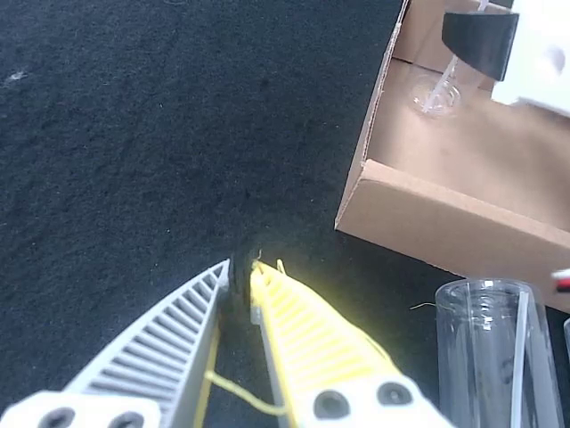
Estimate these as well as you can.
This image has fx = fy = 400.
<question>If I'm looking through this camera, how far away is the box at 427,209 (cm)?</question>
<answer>16.6cm from the camera.</answer>
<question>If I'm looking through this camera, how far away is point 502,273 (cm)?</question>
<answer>18.3cm from the camera.</answer>
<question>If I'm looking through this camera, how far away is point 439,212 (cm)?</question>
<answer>16.5cm from the camera.</answer>
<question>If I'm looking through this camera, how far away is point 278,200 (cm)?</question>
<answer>21.6cm from the camera.</answer>
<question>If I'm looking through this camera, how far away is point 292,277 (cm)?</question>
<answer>19.4cm from the camera.</answer>
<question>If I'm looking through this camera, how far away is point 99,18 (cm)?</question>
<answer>27.3cm from the camera.</answer>
